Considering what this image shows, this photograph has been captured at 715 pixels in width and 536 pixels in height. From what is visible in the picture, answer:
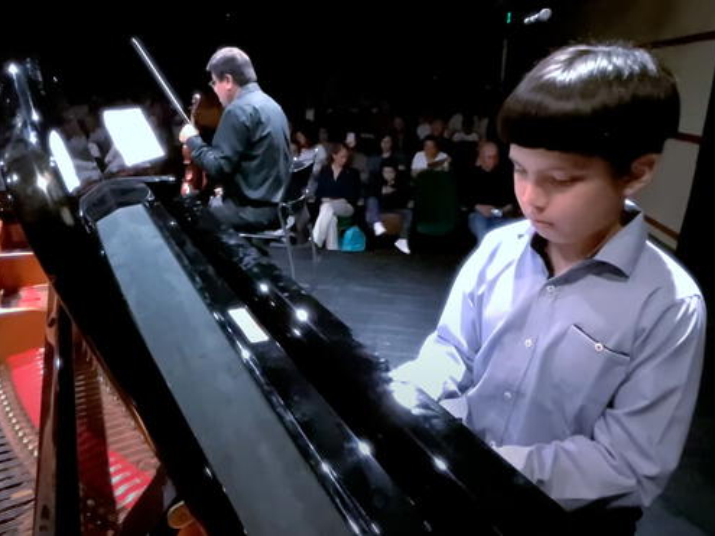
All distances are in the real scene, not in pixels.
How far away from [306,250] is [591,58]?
5030 mm

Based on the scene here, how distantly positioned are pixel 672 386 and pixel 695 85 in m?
4.99

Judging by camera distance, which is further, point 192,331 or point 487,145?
point 487,145

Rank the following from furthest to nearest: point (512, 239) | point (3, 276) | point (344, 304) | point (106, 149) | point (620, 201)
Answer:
point (106, 149), point (344, 304), point (3, 276), point (512, 239), point (620, 201)

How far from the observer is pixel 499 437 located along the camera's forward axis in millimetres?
1084

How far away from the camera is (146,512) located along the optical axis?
97cm

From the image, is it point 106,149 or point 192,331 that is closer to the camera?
point 192,331

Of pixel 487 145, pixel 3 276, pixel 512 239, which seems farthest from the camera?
pixel 487 145

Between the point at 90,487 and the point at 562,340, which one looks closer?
the point at 562,340

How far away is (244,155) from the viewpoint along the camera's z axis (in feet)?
12.1

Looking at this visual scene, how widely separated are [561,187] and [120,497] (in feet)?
3.87

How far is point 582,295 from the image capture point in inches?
38.9

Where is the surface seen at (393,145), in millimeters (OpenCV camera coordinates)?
(543, -1849, 7892)

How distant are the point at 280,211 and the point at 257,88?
883 millimetres

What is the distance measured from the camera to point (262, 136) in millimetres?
3661

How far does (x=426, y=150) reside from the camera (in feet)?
22.0

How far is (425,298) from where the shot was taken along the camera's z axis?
4.63m

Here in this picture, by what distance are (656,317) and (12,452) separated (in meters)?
1.59

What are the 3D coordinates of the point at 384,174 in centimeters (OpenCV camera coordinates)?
(37, -128, 715)

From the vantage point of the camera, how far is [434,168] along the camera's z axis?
655 centimetres

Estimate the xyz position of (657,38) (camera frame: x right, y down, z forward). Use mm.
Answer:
(3196, -2444, 5543)

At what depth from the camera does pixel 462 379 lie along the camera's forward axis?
3.89 feet

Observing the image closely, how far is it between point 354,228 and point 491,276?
15.6ft
